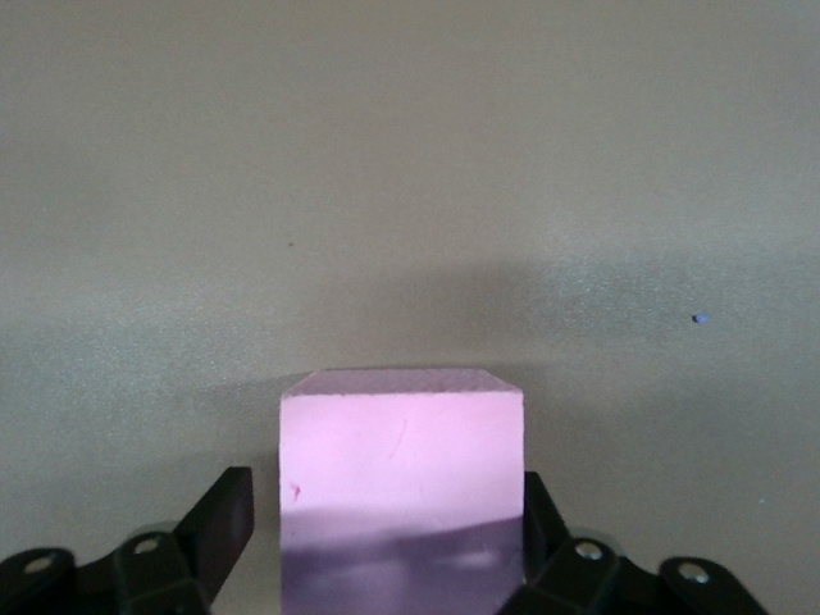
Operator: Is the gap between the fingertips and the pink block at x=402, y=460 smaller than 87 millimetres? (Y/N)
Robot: Y.
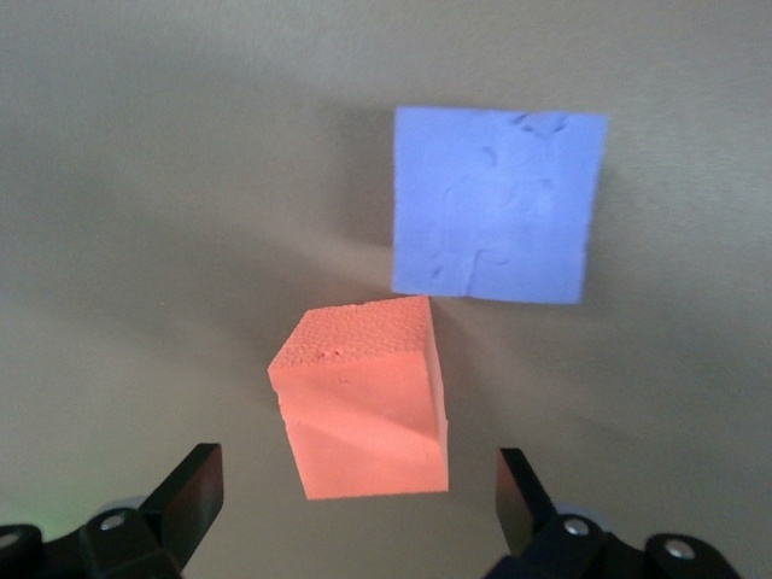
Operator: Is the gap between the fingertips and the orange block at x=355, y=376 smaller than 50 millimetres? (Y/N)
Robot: Y.
